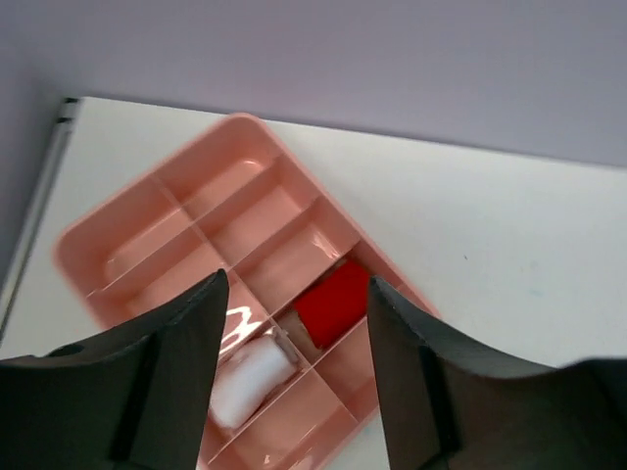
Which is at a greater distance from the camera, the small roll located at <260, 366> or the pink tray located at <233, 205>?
the pink tray
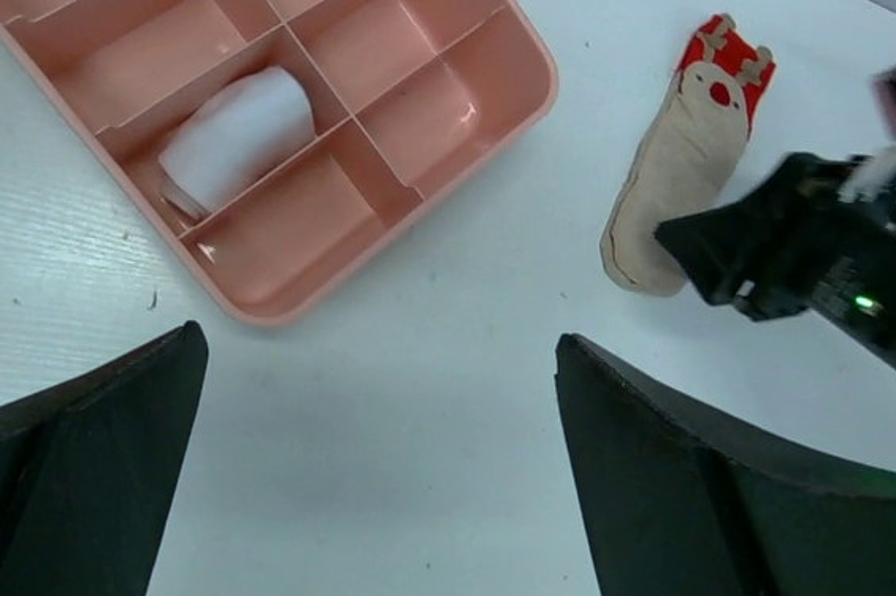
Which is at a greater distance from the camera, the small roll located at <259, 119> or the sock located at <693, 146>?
the sock
